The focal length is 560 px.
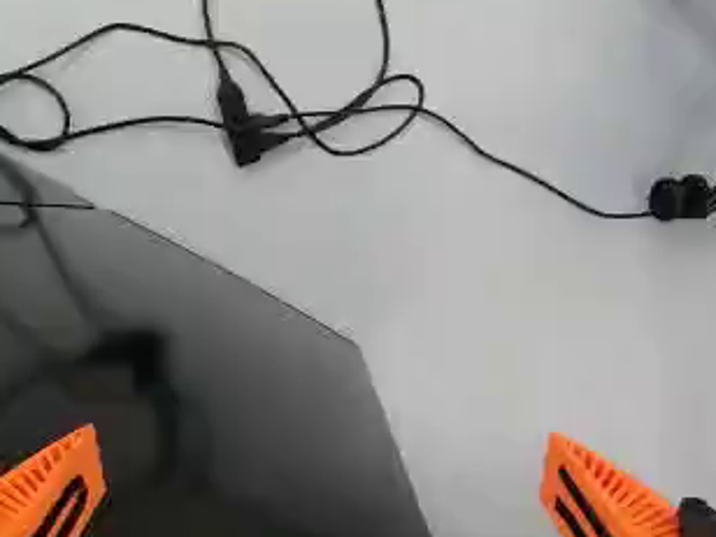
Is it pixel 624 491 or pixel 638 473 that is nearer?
pixel 624 491

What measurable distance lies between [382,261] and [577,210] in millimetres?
334

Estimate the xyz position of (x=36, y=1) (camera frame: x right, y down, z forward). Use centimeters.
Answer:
(-49.0, -40.4, 85.1)

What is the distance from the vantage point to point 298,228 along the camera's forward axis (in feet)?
3.013

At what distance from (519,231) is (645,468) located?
1.616 ft

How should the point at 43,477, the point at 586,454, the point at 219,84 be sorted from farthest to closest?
the point at 219,84 → the point at 586,454 → the point at 43,477

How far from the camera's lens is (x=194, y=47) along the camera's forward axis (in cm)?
88.1

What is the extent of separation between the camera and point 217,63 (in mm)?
886

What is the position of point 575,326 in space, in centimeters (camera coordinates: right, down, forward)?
(37.0, 10.3, 97.7)

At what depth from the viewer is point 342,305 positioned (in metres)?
0.933

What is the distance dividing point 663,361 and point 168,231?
0.877 metres

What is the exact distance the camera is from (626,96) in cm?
95.8

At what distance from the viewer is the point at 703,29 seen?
3.155ft

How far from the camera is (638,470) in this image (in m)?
1.006

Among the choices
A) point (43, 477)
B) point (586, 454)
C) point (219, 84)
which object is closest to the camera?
point (43, 477)

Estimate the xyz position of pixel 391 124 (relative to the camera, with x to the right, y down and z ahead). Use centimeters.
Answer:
(5.1, -22.6, 92.3)

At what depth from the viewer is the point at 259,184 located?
0.907 meters

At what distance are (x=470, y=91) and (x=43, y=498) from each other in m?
0.904

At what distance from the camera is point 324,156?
915 mm

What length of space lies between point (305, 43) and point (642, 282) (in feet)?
2.243

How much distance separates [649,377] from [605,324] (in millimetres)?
129

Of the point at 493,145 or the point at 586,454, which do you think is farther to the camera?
the point at 493,145
